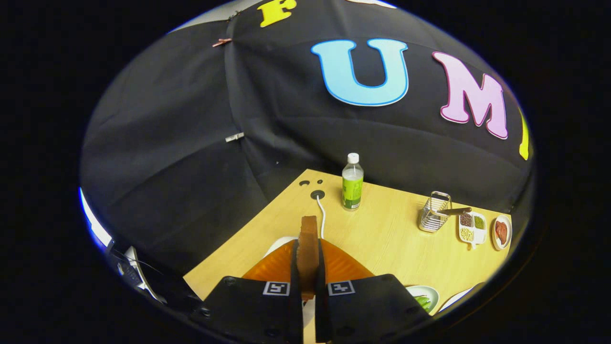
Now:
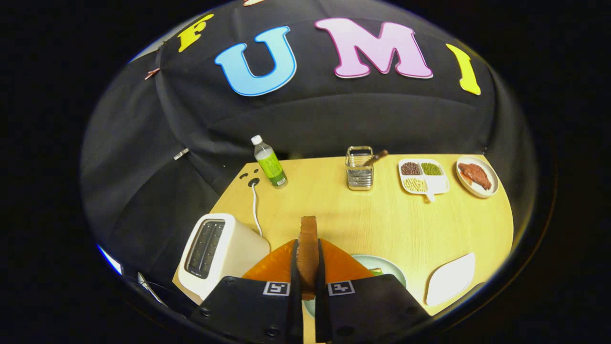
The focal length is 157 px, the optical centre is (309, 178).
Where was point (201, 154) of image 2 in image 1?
[257, 143]
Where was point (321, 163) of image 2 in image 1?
[391, 192]
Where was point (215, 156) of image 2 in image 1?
[273, 151]
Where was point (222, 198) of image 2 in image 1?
[276, 200]
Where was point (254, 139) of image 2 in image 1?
[351, 157]
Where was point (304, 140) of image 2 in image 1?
[382, 165]
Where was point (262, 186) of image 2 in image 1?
[329, 202]
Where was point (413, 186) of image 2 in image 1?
[465, 235]
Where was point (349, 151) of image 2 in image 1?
[432, 194]
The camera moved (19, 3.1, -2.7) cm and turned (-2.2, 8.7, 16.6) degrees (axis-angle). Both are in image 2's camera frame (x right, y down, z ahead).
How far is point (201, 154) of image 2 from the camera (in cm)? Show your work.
Same point in image 1: (257, 143)
Lens distortion: too large to triangulate
Estimated depth ≈ 73.3 cm
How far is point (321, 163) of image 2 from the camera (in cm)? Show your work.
Same point in image 1: (391, 192)
Lens distortion: too large to triangulate
Estimated depth ≈ 61.5 cm
